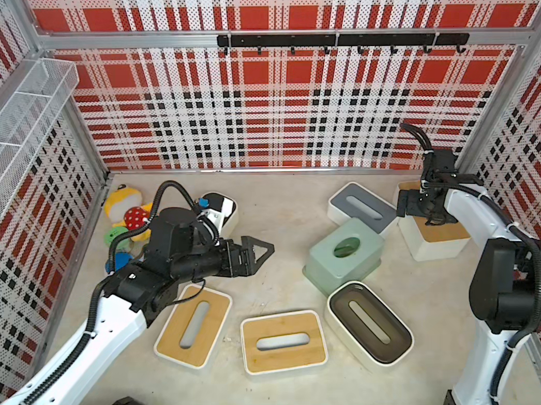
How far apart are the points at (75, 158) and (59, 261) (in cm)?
31.1
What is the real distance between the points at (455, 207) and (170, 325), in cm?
64.0
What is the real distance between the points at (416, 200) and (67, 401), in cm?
79.3
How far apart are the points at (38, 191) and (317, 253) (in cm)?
71.2
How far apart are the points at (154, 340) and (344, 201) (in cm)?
62.0
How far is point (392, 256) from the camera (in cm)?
102.9
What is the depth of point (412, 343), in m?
0.81
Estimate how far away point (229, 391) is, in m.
0.82
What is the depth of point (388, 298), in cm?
95.2
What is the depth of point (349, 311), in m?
0.86
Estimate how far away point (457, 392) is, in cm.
66.4
